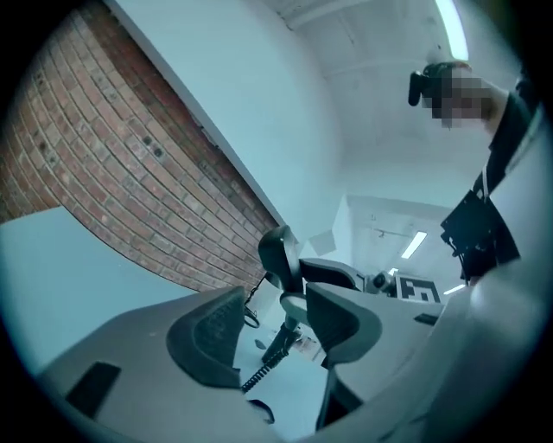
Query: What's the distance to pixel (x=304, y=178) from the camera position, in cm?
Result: 98.7 cm
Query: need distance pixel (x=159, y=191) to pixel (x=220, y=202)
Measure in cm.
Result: 30.1 cm
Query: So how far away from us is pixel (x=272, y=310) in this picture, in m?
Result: 0.857 m
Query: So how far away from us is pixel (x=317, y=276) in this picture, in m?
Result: 0.184 m
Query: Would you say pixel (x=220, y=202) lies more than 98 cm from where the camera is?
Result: no
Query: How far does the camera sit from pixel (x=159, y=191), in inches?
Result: 17.3 in
